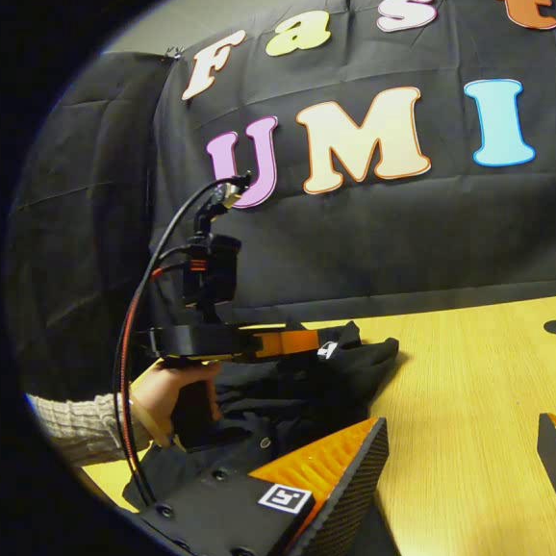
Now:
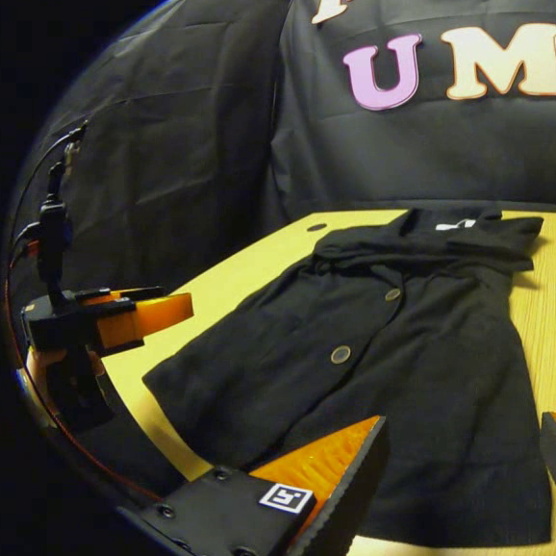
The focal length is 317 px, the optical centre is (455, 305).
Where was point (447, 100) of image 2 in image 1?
[305, 195]
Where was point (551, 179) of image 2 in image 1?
[421, 265]
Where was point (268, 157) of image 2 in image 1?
[150, 262]
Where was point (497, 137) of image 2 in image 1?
[360, 230]
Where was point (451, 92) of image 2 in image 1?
[308, 186]
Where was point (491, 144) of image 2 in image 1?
[353, 239]
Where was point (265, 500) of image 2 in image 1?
on the gripper
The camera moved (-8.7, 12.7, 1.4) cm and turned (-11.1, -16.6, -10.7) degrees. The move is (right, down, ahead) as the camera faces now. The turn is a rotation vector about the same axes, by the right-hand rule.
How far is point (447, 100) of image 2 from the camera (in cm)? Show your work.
In image 1: (305, 195)
Lens distortion: too large to triangulate
Depth ≈ 76.1 cm
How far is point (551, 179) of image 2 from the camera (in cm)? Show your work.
In image 1: (421, 265)
Lens distortion: too large to triangulate
Depth ≈ 81.6 cm
